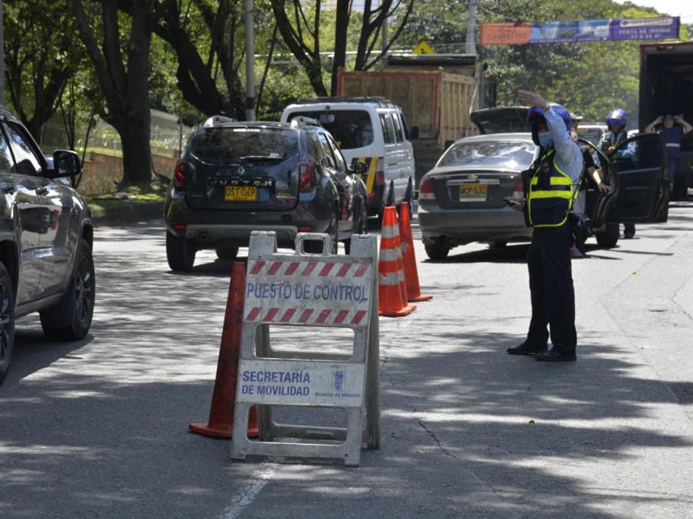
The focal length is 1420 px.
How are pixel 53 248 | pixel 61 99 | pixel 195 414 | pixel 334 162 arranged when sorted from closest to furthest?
pixel 195 414 < pixel 53 248 < pixel 334 162 < pixel 61 99

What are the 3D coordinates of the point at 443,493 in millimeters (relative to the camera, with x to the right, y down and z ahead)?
(409, 987, 5976)

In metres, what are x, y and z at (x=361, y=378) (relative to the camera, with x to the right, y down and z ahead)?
(0.07, 0.55, 6.54)

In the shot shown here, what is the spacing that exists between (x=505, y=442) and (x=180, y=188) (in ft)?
29.8

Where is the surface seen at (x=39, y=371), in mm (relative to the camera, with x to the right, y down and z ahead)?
(-1954, 717, 8978)

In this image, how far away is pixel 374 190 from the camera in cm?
2253

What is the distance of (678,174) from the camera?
92.8 feet

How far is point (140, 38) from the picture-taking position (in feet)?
98.4

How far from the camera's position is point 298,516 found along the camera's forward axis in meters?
5.55

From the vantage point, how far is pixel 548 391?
27.9 feet

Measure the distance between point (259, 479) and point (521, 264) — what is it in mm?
11323

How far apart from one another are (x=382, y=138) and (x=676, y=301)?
32.3 feet

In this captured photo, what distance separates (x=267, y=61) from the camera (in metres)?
42.5

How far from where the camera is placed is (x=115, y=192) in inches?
1198

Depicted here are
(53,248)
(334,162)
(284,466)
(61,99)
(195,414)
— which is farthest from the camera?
(61,99)

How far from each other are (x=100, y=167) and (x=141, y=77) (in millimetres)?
22051

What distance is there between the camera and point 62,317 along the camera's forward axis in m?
10.1

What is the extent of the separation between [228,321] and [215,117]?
941 centimetres

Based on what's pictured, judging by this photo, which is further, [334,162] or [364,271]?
[334,162]

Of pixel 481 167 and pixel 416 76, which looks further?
pixel 416 76

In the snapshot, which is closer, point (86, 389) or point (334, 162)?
point (86, 389)

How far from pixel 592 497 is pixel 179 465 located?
1851 millimetres

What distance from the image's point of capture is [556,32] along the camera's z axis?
63.5m
